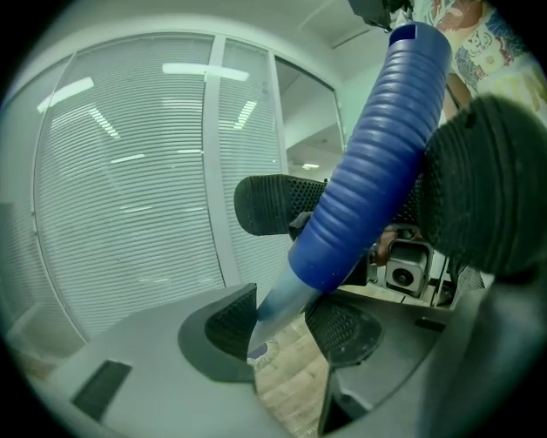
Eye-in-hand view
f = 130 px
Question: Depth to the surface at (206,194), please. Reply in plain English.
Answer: The depth at the surface at (206,194) is 66.2 centimetres.

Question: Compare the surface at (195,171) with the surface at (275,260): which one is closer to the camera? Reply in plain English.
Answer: Looking at the surface at (195,171) and the surface at (275,260), what sits nearer the lens is the surface at (195,171).

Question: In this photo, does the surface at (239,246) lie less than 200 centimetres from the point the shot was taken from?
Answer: Yes.

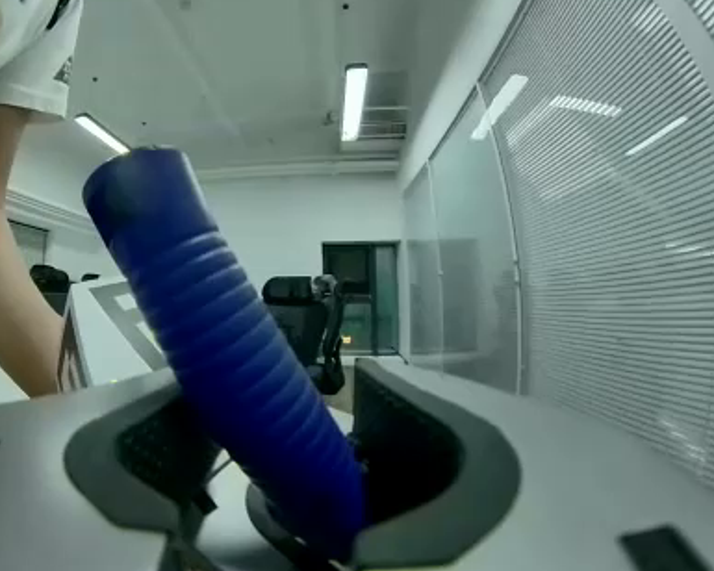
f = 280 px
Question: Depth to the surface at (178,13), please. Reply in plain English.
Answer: The depth at the surface at (178,13) is 152.3 centimetres.

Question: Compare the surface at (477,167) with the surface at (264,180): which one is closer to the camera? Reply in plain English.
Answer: Looking at the surface at (477,167) and the surface at (264,180), what sits nearer the lens is the surface at (477,167).

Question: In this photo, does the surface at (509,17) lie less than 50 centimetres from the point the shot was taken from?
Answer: No.

